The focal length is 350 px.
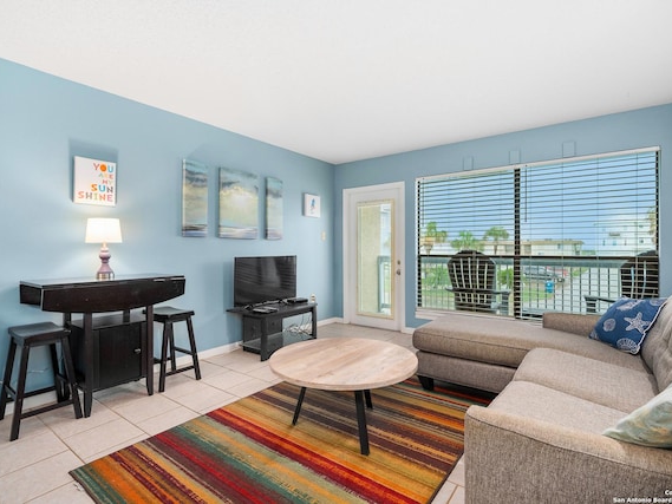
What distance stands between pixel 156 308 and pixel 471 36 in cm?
310

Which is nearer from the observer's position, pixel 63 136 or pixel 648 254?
pixel 63 136

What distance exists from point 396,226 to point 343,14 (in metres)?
2.99

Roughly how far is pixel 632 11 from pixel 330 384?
99.5 inches

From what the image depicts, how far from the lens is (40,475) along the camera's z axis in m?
1.72

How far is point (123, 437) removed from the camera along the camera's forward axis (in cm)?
206

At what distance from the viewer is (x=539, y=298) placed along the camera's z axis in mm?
3638

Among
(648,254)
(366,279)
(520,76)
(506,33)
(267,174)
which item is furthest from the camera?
(366,279)

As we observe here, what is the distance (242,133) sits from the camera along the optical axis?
3.86 meters

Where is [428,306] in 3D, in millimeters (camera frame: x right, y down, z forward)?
(1153, 679, 4396)

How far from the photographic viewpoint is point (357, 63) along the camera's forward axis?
2.38m

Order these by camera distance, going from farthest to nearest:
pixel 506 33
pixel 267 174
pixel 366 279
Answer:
pixel 366 279 → pixel 267 174 → pixel 506 33

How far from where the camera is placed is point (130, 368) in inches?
102

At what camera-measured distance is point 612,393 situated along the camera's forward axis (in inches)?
63.2

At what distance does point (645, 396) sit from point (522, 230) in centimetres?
241

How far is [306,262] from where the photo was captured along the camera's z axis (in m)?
4.74

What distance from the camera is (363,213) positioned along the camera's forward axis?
197 inches

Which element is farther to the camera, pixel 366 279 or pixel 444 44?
pixel 366 279

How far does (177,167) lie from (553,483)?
343cm

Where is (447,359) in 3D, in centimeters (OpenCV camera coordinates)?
(84, 81, 265)

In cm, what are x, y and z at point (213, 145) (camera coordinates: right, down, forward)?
(-125, -108, 359)

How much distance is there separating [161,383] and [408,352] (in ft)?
6.18
